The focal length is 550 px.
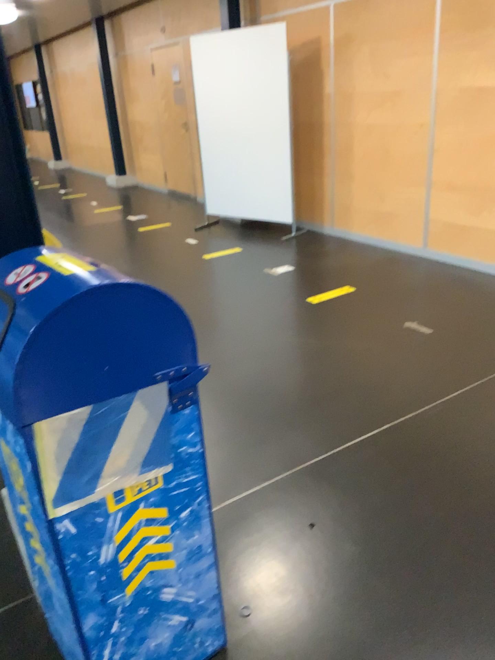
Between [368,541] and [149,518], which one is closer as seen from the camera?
[149,518]

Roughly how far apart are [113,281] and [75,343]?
147 mm

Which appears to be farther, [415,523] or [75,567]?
[415,523]

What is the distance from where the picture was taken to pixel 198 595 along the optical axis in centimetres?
137

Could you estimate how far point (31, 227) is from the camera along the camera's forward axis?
1.55m

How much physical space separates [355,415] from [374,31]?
3.50 m

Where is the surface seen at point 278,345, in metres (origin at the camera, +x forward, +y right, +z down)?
(3.27, 0.19, 0.13)

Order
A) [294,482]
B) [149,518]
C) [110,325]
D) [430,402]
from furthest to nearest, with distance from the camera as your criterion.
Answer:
[430,402], [294,482], [149,518], [110,325]

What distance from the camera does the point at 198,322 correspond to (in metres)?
3.70

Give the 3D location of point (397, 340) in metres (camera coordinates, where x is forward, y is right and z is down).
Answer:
(3.24, 0.89, 0.10)

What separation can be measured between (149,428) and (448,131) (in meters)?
3.86

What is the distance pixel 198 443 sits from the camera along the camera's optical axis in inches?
49.1

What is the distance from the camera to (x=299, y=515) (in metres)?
1.95

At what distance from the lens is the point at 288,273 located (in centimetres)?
437

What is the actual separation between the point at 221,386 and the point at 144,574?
5.30ft

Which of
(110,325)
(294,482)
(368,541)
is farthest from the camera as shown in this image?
(294,482)

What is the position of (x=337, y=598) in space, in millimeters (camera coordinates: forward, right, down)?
(1628, 270, 814)

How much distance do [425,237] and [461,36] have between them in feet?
4.92

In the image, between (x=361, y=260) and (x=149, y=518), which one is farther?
(x=361, y=260)

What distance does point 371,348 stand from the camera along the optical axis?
3.17 m

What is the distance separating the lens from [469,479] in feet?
6.76

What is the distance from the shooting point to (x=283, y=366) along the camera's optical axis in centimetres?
302

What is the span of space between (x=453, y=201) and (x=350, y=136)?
121cm
